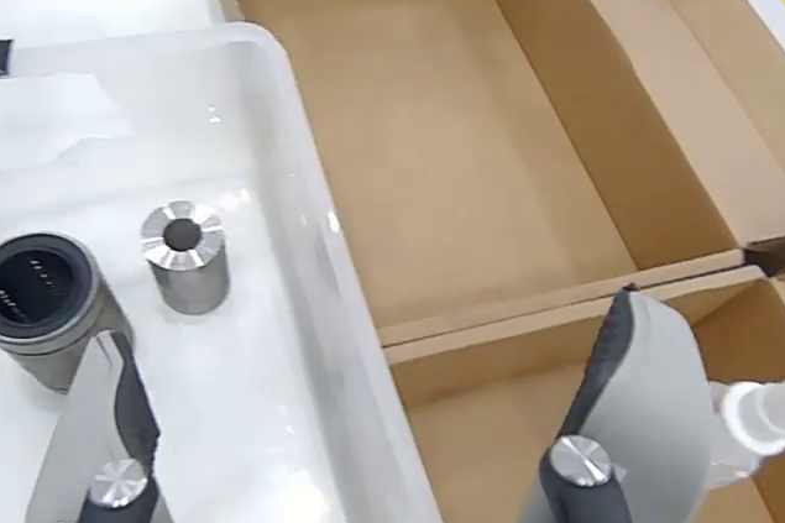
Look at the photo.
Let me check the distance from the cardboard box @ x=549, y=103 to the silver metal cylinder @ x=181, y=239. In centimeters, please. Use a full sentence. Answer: The direct distance between the cardboard box @ x=549, y=103 and the silver metal cylinder @ x=181, y=239 works out to 27.0 centimeters.
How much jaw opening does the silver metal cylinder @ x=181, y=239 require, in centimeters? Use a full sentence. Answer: Side to side, the width of the silver metal cylinder @ x=181, y=239 is about 3.5 centimeters.
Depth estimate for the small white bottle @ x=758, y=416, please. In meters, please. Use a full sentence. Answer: From where the picture was taken, the small white bottle @ x=758, y=416 is about 0.192 meters away.
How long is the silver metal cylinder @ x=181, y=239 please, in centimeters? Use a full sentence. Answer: The estimate for the length of the silver metal cylinder @ x=181, y=239 is 5.9 centimeters.
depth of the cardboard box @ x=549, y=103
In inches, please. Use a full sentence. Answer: The distance from the camera to the cardboard box @ x=549, y=103 is 15.9 inches.
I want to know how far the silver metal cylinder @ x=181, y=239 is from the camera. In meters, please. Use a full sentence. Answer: Measured from the camera, the silver metal cylinder @ x=181, y=239 is 0.284 meters away.
